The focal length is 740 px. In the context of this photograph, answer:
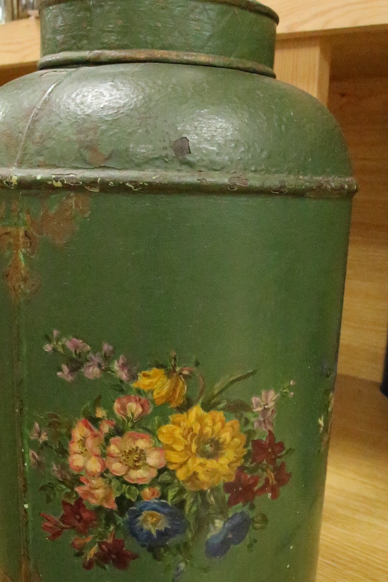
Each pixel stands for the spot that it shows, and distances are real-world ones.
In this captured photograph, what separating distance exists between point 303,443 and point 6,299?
227mm

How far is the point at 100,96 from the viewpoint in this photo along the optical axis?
449 millimetres

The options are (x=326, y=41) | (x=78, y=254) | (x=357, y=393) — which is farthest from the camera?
(x=357, y=393)

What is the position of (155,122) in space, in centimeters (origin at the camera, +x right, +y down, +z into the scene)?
(-2, -10, 44)

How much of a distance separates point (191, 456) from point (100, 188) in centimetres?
18

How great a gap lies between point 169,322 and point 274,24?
0.23 meters

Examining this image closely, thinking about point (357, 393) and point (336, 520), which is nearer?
point (336, 520)

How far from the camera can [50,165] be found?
45 cm

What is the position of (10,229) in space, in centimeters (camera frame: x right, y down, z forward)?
(-12, -4, 47)

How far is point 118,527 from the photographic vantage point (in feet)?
1.56

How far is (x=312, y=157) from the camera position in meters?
0.48

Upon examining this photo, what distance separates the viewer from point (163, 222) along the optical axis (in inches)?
17.6

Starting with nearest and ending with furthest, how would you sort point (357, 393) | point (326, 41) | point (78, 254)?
point (78, 254)
point (326, 41)
point (357, 393)

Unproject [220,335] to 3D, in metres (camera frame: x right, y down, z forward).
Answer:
(0.02, 0.03, 0.46)

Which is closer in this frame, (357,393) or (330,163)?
(330,163)

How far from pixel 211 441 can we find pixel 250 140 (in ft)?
0.62

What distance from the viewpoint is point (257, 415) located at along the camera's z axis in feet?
1.59

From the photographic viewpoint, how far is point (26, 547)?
1.66ft

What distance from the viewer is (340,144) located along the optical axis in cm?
52

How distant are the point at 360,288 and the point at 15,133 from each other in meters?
0.88

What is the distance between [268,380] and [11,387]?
0.17 metres

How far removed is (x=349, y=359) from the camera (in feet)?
4.22
